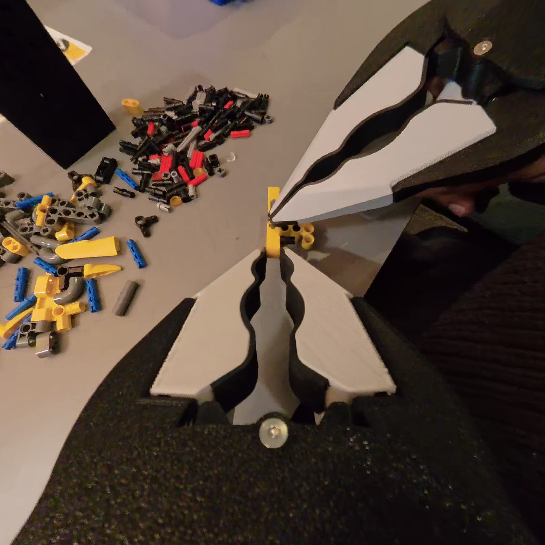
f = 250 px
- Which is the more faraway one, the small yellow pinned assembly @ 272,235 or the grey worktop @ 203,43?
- The grey worktop
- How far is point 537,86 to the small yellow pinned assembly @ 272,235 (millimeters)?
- Roughly 121 millimeters
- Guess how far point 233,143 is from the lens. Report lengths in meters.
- Roughly 0.21 meters
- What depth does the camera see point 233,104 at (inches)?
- Roughly 9 inches
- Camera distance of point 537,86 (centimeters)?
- Roughly 9 centimeters
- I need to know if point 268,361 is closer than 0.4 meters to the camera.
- Yes
